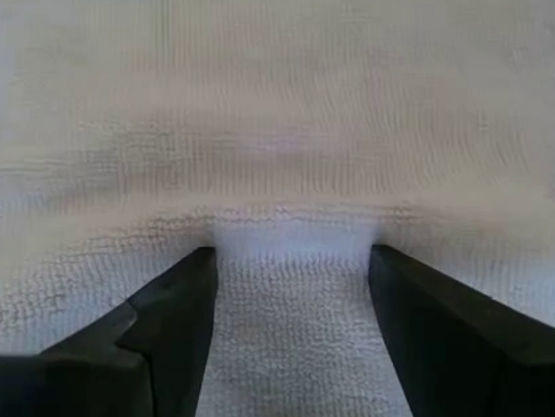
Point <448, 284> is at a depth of 8 cm.
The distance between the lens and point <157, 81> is 12 cm.
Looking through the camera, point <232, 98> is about 12 cm away.
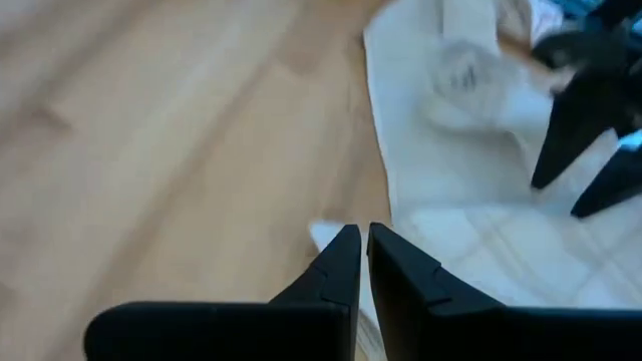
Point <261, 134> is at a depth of 26 cm.
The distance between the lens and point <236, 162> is 24 cm.
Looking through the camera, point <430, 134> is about 32 cm away.
